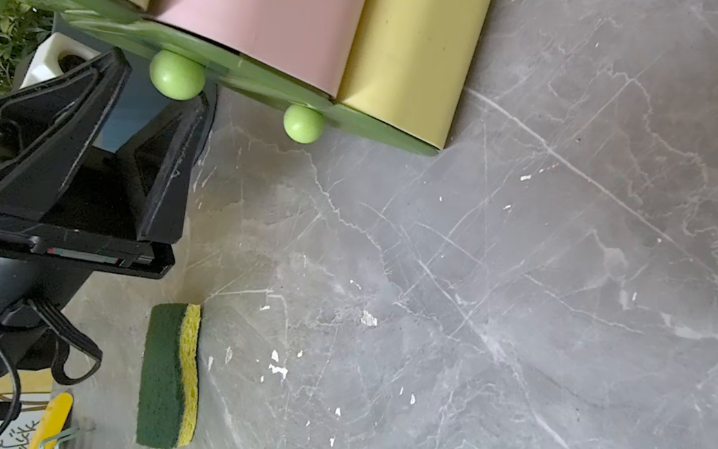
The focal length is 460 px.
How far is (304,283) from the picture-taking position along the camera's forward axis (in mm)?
358

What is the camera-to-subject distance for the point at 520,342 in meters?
0.22

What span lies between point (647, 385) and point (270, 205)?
317 millimetres

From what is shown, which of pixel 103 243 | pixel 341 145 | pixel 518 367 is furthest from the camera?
pixel 341 145

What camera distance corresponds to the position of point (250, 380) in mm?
389

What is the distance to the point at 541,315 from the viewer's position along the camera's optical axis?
210 millimetres

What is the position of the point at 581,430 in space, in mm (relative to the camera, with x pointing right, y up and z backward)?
(97, -85, -186)

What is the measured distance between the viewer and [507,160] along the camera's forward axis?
23.9cm

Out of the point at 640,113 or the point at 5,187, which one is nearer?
the point at 640,113

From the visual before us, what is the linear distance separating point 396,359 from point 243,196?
23.3 cm

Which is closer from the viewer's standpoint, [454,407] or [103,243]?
[454,407]

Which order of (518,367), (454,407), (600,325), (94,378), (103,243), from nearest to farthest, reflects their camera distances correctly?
1. (600,325)
2. (518,367)
3. (454,407)
4. (103,243)
5. (94,378)

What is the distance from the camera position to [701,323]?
0.16m

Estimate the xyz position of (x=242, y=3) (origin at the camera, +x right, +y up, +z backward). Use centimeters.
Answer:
(-3.8, 7.2, -17.7)

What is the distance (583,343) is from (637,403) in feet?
0.10

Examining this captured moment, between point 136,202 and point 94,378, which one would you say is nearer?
point 136,202

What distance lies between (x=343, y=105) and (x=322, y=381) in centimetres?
18.1

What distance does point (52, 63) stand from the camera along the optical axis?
0.25 meters

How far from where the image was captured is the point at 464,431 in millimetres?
232

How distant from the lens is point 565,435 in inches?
7.51

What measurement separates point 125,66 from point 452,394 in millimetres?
205

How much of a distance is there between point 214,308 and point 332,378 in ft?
0.57

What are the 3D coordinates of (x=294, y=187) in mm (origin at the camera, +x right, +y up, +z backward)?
(-45, 27, -390)
